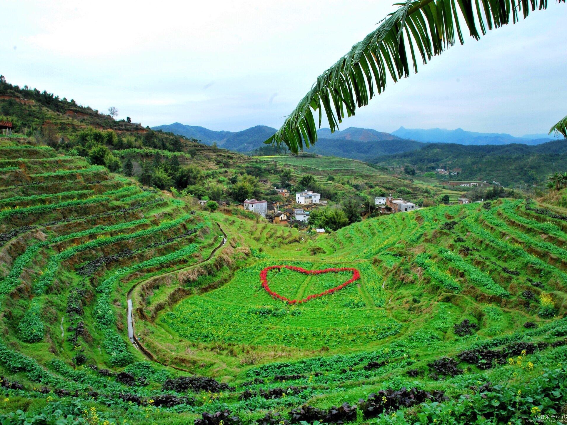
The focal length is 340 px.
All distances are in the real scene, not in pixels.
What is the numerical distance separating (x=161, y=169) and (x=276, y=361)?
154 feet

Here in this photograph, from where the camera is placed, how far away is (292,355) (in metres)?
13.0

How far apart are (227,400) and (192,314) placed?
30.6 ft

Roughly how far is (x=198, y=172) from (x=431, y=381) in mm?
56725

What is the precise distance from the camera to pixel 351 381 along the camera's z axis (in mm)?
9424

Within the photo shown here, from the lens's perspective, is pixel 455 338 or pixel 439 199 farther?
pixel 439 199

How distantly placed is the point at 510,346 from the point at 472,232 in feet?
45.1

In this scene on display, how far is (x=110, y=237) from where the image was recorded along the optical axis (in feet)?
72.6

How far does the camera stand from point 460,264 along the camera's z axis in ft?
61.4

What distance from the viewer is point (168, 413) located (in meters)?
7.22

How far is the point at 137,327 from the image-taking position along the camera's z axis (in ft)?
50.7

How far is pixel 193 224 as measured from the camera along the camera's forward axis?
97.6 feet

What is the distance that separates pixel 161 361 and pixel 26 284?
7003 mm

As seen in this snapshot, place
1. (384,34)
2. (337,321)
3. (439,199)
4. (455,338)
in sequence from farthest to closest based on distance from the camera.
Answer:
(439,199) → (337,321) → (455,338) → (384,34)

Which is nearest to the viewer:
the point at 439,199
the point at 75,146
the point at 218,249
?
the point at 218,249

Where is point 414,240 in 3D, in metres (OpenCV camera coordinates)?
(10.03, 2.16, 26.20)

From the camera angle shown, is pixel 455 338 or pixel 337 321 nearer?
pixel 455 338

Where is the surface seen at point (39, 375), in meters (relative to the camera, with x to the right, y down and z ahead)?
(-6.97, 4.65, 9.76)

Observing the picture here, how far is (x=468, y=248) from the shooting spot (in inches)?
802

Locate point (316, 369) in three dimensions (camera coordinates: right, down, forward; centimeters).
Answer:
(110, 528, 1149)

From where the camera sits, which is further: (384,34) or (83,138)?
(83,138)

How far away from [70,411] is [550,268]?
60.6 feet

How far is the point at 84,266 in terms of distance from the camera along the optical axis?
19011mm
